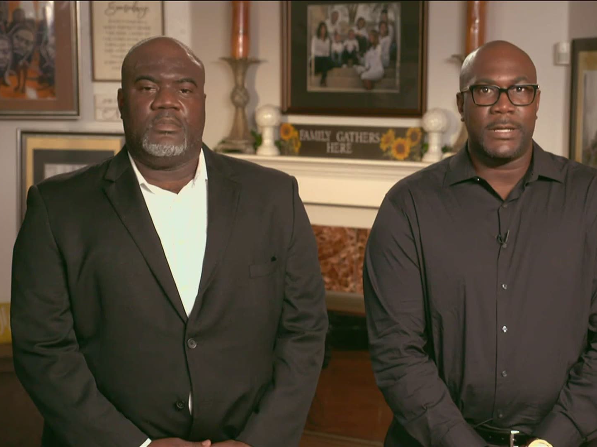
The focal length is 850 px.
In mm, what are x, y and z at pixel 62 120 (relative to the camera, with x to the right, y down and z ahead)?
(-1144, -500, 4183)

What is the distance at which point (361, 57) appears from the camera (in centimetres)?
531

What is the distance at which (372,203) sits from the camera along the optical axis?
16.9 ft

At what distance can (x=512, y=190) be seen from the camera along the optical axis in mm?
2098

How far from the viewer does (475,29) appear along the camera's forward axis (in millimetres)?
4789

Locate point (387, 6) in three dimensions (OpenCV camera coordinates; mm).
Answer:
(542, -1323, 5180)

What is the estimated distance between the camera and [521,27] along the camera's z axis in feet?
16.0

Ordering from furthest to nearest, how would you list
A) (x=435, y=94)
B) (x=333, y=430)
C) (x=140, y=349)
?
(x=435, y=94)
(x=333, y=430)
(x=140, y=349)

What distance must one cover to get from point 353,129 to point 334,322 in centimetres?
122

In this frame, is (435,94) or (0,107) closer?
(0,107)

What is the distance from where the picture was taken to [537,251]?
2.04m

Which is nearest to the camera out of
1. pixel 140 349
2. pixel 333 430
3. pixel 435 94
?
pixel 140 349

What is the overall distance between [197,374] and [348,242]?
3405 millimetres

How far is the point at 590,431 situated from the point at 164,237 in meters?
1.11

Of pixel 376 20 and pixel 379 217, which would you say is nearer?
pixel 379 217

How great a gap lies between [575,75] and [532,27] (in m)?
0.41

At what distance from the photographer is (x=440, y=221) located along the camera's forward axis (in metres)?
2.09

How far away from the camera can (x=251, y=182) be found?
206 centimetres

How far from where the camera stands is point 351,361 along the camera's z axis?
17.2 ft

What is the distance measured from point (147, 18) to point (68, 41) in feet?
1.32

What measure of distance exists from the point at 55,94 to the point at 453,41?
7.74 ft

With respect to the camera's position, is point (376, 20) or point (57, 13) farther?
point (376, 20)

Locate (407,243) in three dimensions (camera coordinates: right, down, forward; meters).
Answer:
(0.27, 0.05, 2.09)
